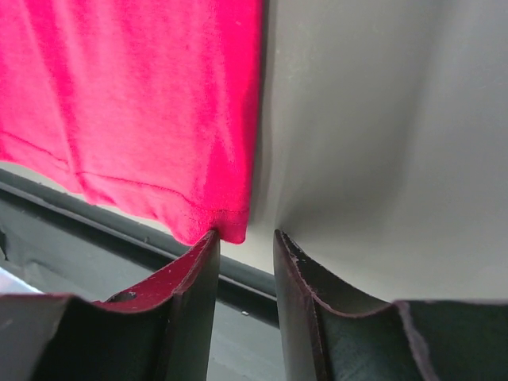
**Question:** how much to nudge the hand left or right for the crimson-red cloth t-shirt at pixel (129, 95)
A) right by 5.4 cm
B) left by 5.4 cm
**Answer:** B

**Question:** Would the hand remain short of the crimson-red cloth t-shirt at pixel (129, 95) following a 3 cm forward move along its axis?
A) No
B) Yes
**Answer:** B

